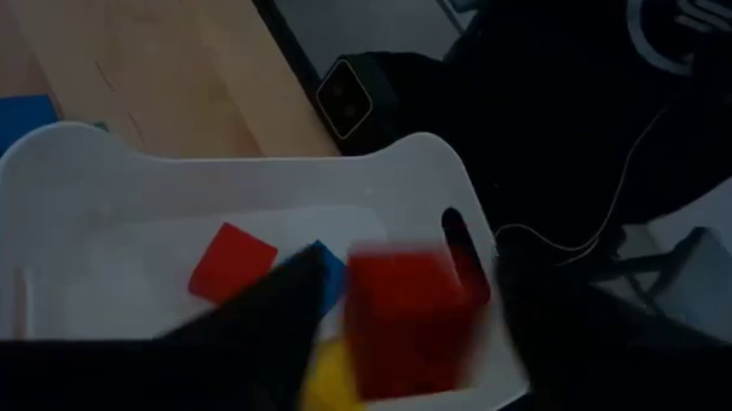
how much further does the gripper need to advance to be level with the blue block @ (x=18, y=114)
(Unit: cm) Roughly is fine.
9 centimetres in the pointing direction.
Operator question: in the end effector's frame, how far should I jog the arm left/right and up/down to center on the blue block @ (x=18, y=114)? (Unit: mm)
It's 181 millimetres to the left and 30 millimetres up.
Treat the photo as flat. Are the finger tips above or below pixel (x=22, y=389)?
In the photo, the finger tips are above pixel (x=22, y=389).
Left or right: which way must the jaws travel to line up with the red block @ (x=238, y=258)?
For the red block @ (x=238, y=258), it's left.
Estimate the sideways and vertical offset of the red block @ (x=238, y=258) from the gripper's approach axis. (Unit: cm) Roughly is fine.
The alignment correction needed for the red block @ (x=238, y=258) in the gripper's own frame is 8 centimetres to the left and 4 centimetres down.
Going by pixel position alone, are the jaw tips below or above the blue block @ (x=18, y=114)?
The jaw tips appear below the blue block @ (x=18, y=114) in the picture.
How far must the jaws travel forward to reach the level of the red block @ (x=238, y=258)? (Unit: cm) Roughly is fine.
I'd say 7 centimetres.
